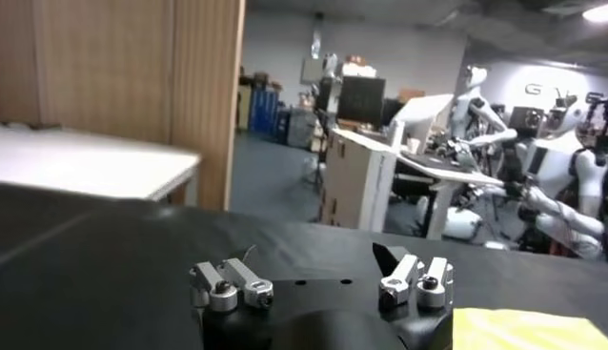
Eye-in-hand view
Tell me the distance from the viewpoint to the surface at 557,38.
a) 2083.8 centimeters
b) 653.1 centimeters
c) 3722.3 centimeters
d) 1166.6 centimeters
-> b) 653.1 centimeters
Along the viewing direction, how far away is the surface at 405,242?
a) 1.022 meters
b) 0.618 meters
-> b) 0.618 meters
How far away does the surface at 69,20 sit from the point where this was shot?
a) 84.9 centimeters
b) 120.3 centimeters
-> b) 120.3 centimeters
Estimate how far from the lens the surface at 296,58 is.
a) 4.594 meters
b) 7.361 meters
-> b) 7.361 meters
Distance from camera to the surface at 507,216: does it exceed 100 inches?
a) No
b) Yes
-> b) Yes
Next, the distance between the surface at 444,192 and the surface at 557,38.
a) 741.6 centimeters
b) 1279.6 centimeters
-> a) 741.6 centimeters
